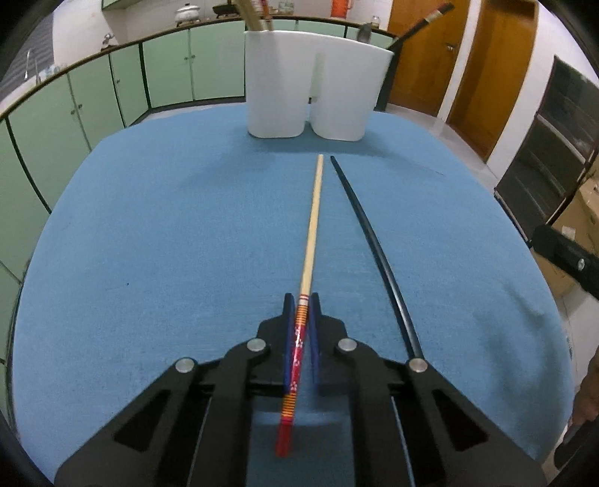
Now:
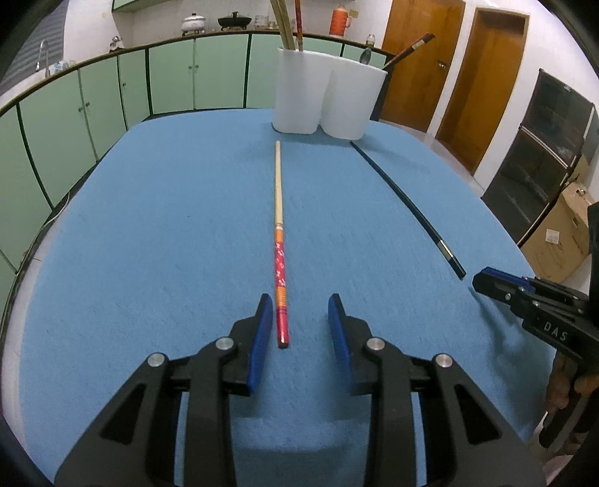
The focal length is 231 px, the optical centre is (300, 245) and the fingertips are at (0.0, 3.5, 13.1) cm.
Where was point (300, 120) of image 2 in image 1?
[281, 119]
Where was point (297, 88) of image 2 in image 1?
[272, 79]
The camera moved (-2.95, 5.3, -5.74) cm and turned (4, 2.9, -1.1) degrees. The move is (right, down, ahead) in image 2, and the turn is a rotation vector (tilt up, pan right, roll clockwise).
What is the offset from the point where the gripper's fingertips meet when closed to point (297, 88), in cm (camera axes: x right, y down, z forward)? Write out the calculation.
Match in image 1: (272, 79)
Lens distortion: too large to triangulate
Depth ≈ 24.6 cm
Right of the camera ≈ -0.4 cm
Down from the camera ≈ -20.1 cm
From the fingertips = (right, down, depth) - fingertips = (-0.4, -20.1, 24.6) - (0.0, 3.5, 13.1) = (-0.4, -23.6, 11.5) cm
Would closing now pinch that exact spot? no
